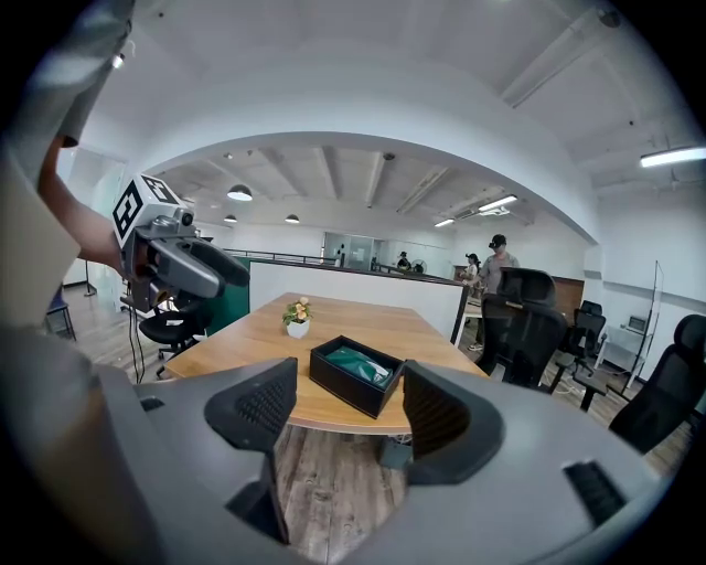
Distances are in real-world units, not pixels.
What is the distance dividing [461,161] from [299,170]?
4760 mm

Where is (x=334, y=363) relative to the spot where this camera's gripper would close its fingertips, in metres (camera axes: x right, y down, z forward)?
(-0.039, 0.142, 0.253)

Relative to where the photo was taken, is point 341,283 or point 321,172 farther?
point 321,172

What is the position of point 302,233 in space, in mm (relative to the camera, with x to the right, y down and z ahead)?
(-2027, -1787, 6215)

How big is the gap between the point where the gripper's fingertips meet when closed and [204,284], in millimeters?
152

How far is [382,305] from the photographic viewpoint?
131.2cm

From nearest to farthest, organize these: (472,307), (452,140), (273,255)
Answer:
(452,140), (472,307), (273,255)

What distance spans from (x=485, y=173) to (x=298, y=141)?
199.5 centimetres

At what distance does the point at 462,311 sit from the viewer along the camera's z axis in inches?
53.66

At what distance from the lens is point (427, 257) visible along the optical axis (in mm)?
6177

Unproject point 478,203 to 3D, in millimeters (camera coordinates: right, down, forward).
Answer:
(3573, -2197, 3955)

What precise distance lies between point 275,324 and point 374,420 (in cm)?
56.8

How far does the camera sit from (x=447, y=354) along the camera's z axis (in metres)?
0.613

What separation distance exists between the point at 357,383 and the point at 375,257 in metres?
6.228

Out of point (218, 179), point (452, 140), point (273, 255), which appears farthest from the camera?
point (273, 255)

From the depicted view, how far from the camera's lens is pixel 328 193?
5778mm

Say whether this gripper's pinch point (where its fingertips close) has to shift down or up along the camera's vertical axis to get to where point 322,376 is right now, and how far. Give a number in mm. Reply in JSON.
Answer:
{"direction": "down", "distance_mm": 190}

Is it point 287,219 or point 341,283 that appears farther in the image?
point 287,219

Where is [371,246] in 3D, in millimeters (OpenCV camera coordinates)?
(629, -1265, 6366)

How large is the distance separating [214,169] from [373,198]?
17.752ft

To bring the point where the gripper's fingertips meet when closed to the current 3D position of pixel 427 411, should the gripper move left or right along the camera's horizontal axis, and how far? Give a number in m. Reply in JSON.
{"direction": "right", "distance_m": 0.040}

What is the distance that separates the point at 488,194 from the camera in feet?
11.410

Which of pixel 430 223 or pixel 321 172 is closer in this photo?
pixel 321 172

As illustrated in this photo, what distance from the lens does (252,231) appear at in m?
6.189

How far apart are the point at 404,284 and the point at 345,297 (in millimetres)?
475

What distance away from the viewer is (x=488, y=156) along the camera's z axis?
119.4cm

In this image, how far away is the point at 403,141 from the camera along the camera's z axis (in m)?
1.230
